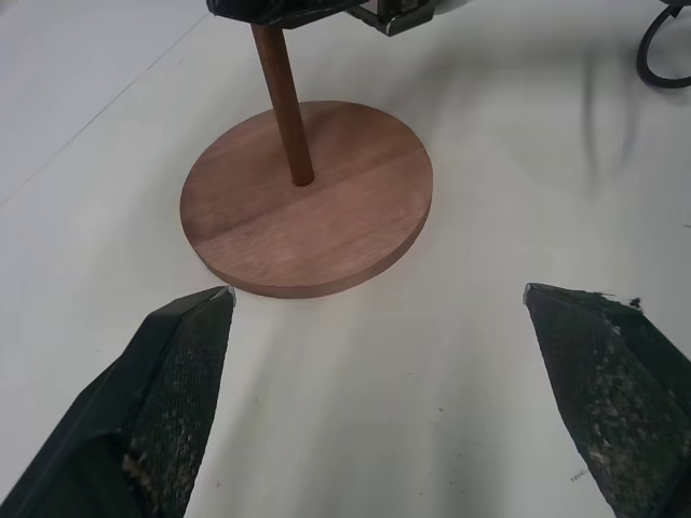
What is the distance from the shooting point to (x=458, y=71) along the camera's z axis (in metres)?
0.288

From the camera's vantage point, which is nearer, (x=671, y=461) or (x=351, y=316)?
(x=671, y=461)

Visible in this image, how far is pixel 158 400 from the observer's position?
0.065 meters

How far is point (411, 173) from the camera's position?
0.765 feet

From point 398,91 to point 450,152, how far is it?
6.7 centimetres

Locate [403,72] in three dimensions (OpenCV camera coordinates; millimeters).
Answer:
(40, -131, 294)

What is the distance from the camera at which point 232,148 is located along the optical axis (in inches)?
10.35

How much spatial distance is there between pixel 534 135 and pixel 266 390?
205 mm

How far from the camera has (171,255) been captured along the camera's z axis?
9.25 inches

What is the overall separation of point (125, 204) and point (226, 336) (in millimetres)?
203

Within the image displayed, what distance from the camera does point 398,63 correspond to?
0.301 m

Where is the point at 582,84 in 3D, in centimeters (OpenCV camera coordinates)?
(15.0, -11.2, 26.6)

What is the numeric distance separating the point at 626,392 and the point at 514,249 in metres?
0.149

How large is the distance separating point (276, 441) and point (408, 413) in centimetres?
5.5

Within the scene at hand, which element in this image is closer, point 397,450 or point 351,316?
point 397,450

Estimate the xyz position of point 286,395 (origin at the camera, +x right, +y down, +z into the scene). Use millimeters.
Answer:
(-25, 58, 185)

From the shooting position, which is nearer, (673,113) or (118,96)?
(673,113)

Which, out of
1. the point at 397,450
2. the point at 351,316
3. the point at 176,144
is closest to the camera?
the point at 397,450

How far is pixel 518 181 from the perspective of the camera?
0.232m

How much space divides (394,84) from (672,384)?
0.267 m

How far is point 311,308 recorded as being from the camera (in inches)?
8.13

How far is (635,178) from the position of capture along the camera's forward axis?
0.223 metres

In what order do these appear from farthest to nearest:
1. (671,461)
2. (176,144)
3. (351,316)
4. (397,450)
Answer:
(176,144) → (351,316) → (397,450) → (671,461)
